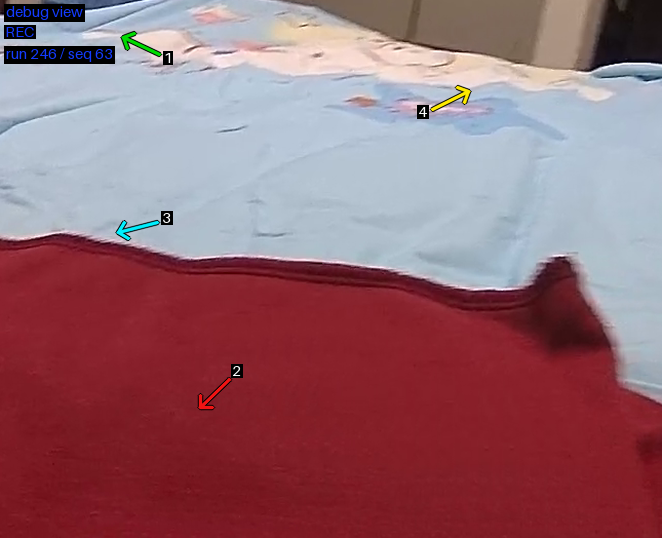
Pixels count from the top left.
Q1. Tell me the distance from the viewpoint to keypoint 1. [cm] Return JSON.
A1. {"value_cm": 138.1}

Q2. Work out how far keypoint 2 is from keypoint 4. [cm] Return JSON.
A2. {"value_cm": 95.2}

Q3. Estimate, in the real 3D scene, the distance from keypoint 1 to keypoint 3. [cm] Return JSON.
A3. {"value_cm": 105.7}

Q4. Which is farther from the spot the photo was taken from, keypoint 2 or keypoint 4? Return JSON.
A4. {"value": "keypoint 4"}

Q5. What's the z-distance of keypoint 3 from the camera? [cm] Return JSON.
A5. {"value_cm": 45.3}

